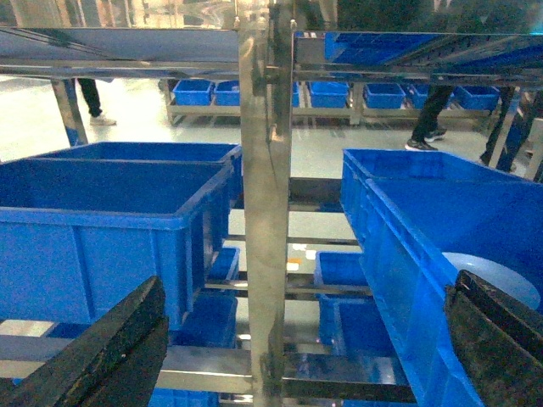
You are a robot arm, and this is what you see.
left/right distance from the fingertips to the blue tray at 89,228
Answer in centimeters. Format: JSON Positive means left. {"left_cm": 24.1}
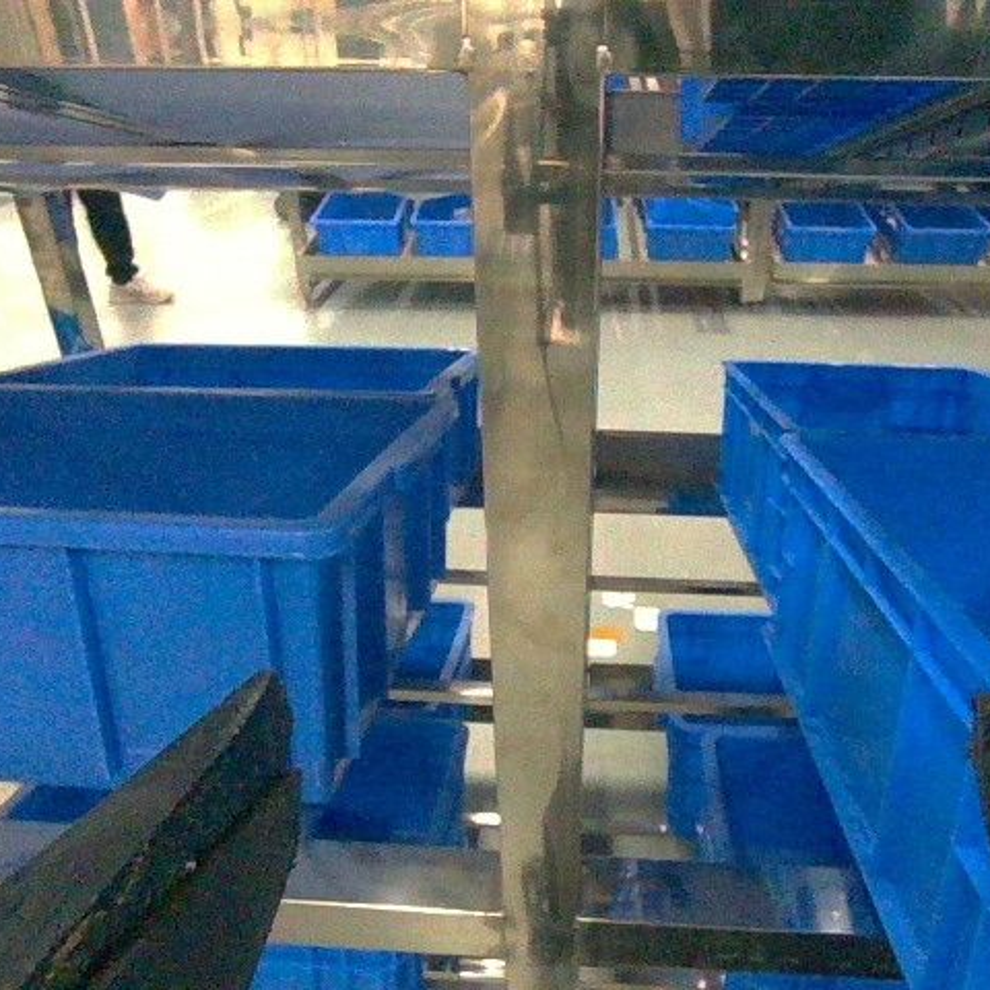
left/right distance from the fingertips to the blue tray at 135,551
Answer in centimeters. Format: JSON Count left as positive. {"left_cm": 22.6}
